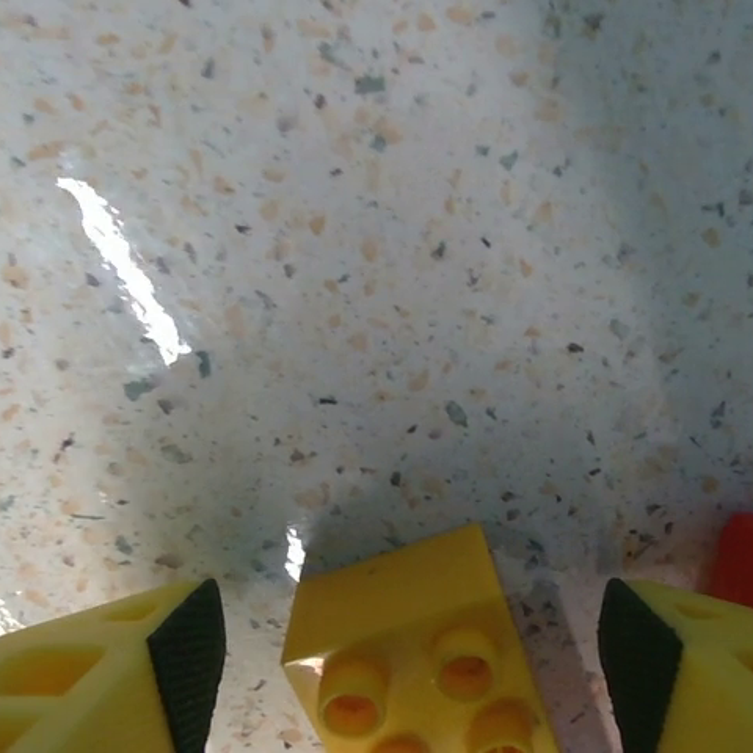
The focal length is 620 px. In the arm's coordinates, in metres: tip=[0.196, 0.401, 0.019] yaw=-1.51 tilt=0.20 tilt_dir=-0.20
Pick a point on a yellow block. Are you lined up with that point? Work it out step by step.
Yellow block: at (405, 659)
Spot straight below the gripper: (411, 610)
Gap right in the image ~ -0.002 m
Gap up in the image ~ 0.000 m
Image right, in the arm's axes = (cos(yaw), sin(yaw)) = (cos(-1.51), sin(-1.51)) = (0.061, -0.998)
Image up, in the arm's axes = (-sin(yaw), cos(yaw)) = (0.998, 0.061)
Move = gap right * image right + gap up * image up = -0.002 * (0.061, -0.998) + 0.000 * (0.998, 0.061) = (0.000, 0.002) m
Target = tip + move = (0.196, 0.401) + (0.000, 0.002) = (0.196, 0.403) m
Distance to move = sqrt(0.000**2 + 0.002**2) = 0.002 m
Lined up (within 0.02 m)? 0.002 < 0.02, so yes
